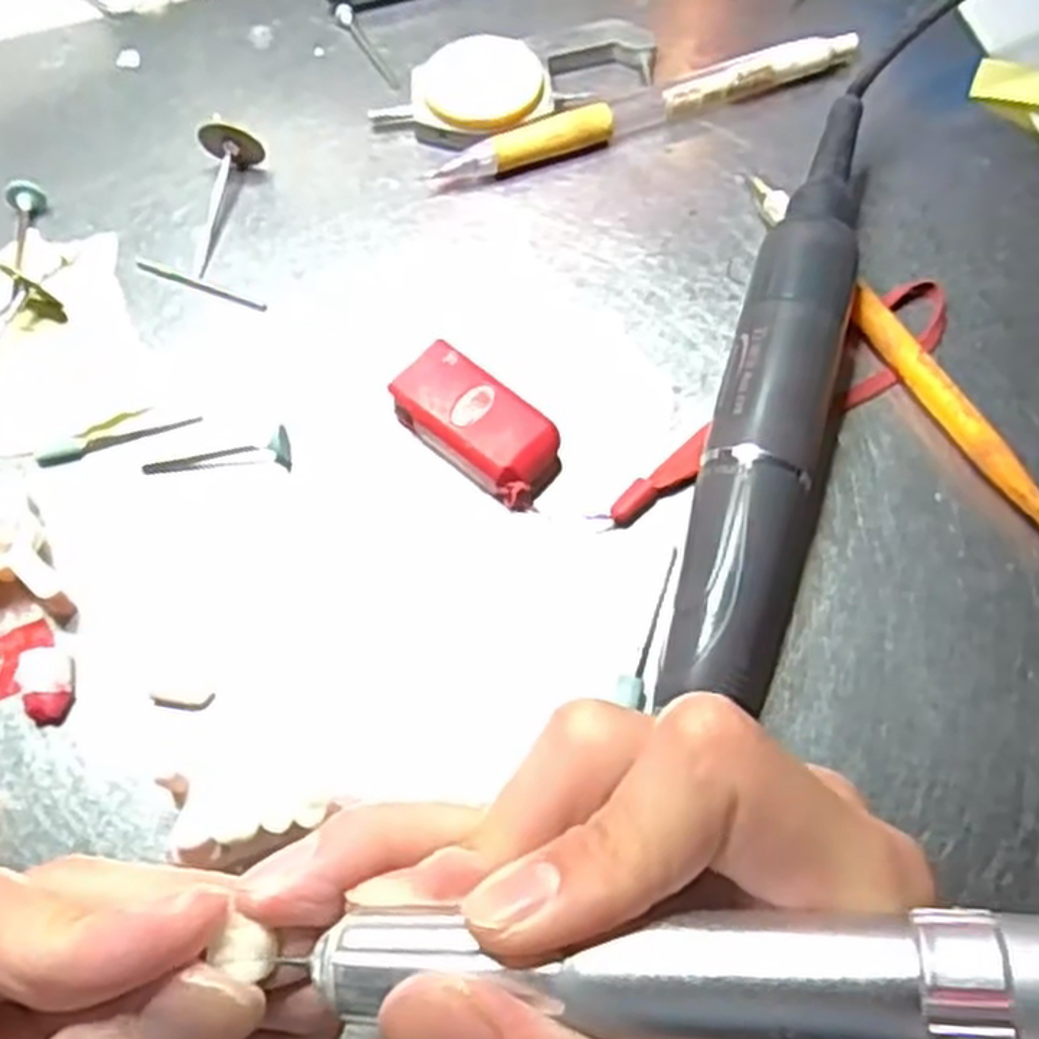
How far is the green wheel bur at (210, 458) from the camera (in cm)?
27.5
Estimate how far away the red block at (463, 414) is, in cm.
27.0
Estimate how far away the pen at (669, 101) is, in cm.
32.0
